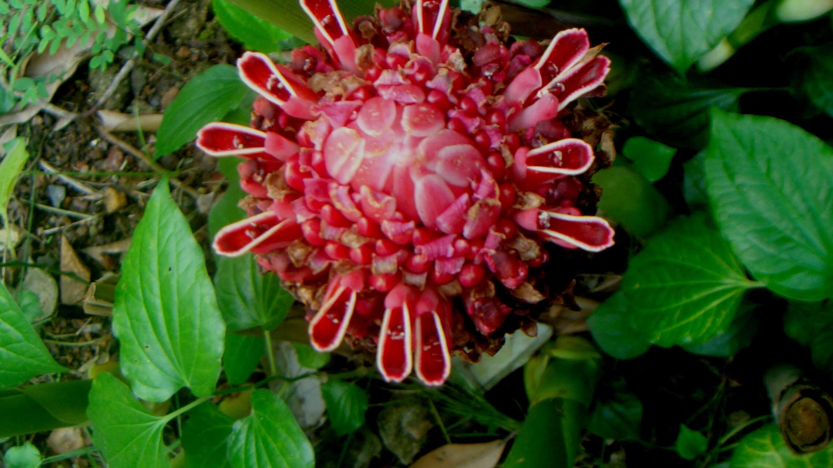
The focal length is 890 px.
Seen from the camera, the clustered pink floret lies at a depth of 0.229 m.
